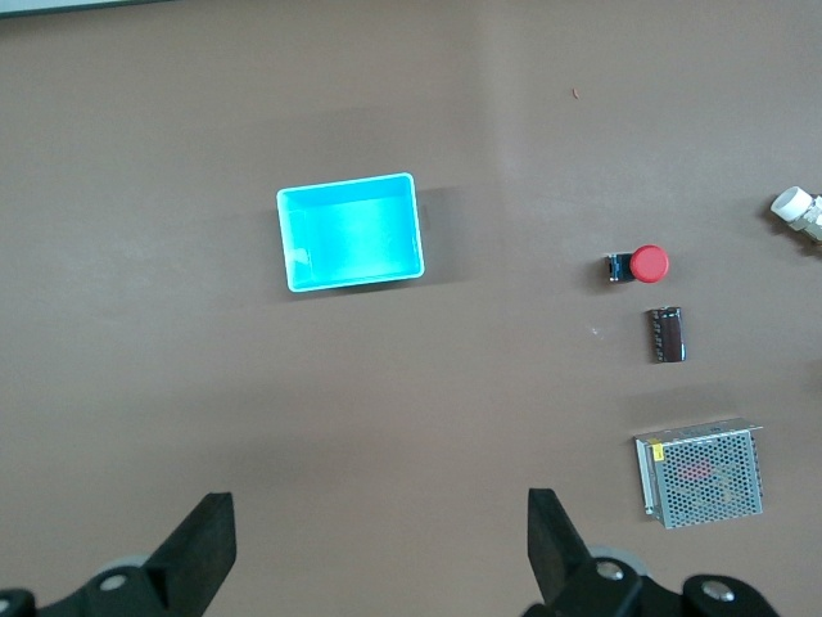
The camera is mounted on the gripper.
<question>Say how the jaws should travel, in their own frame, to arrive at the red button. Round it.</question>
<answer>The red button is 25 centimeters right, 9 centimeters up and 35 centimeters forward.</answer>
